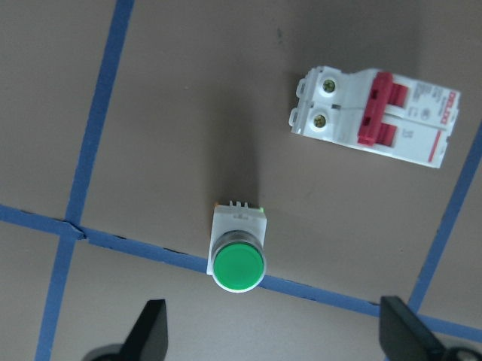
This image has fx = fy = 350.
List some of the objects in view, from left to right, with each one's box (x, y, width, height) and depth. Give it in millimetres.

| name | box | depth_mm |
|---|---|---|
| green push button | [213, 243, 51, 47] | 166 |
| white circuit breaker | [289, 66, 171, 102] | 153 |

